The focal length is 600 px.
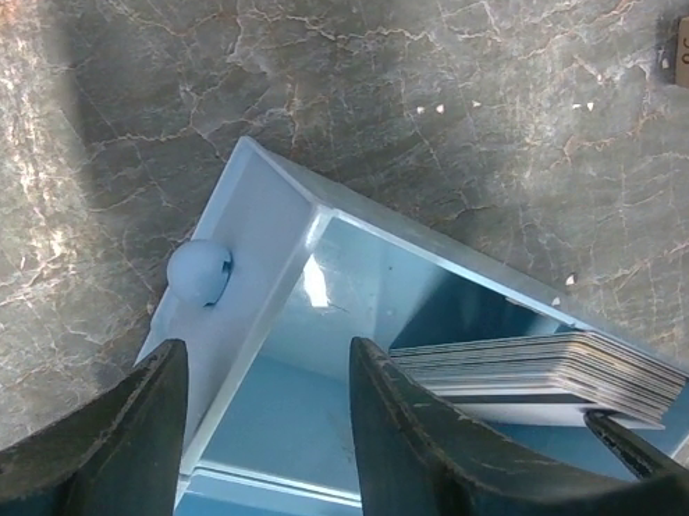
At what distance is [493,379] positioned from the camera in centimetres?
19.4

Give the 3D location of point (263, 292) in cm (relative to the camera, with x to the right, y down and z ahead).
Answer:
(-1.8, 0.8, 13.5)

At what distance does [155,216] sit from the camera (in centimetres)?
19.2

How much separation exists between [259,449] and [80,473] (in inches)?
5.14

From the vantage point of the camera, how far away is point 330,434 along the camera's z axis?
21.7 centimetres

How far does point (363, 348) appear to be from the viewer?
134 millimetres

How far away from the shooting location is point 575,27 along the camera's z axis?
21.6cm

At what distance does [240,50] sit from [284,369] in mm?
115

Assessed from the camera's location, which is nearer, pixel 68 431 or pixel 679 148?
pixel 68 431

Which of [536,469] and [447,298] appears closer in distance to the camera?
[536,469]

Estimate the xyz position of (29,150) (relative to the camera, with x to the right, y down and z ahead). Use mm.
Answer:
(-94, -32, 170)

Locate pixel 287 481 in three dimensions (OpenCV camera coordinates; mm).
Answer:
(-19, 72, 191)

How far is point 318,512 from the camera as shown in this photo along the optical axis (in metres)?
0.269

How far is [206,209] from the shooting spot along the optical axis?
196mm

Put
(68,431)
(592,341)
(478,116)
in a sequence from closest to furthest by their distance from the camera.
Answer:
1. (68,431)
2. (592,341)
3. (478,116)

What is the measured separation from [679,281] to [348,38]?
0.197 metres

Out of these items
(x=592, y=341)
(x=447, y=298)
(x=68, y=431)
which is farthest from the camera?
(x=447, y=298)

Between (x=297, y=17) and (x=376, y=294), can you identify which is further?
(x=376, y=294)

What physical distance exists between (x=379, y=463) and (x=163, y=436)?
0.123ft

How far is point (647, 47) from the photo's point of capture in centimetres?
23.0

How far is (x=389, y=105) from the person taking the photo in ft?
0.672

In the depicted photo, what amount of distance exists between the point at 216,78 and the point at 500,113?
0.332 ft

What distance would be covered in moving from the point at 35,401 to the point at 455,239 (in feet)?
0.551
